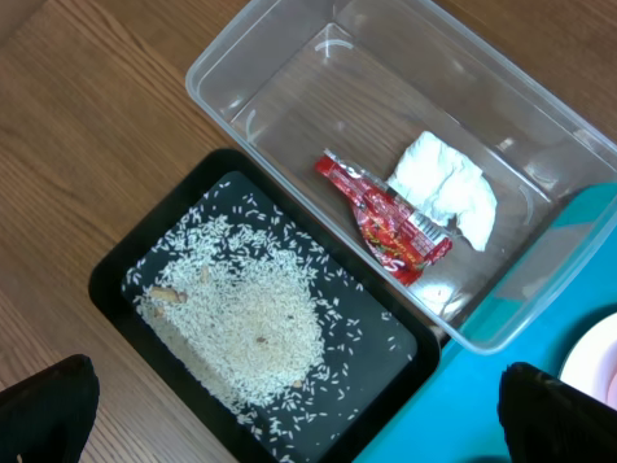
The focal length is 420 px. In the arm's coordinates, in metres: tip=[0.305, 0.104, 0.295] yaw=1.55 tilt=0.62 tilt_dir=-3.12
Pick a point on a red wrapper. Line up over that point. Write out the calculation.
Red wrapper: pixel (407, 241)
Where the gripper would land: (309, 321)
Error right in the picture ~ 0.084 m
Error up in the picture ~ 0.070 m
Picture right, in the arm's axes = (cos(yaw), sin(yaw)) = (cos(1.55), sin(1.55)) = (0.021, 1.000)
Picture up, in the arm's axes = (-sin(yaw), cos(yaw)) = (-1.000, 0.021)
Move = error right * picture right + error up * picture up = 0.084 * (0.021, 1.000) + 0.070 * (-1.000, 0.021) = (-0.068, 0.085) m
Goal = tip + move = (0.305, 0.104) + (-0.068, 0.085) = (0.237, 0.189) m
Length of the move = sqrt((-0.068)**2 + 0.085**2) = 0.109 m
Lined up to begin with (within 0.02 m)? 0.109 >= 0.02, so no
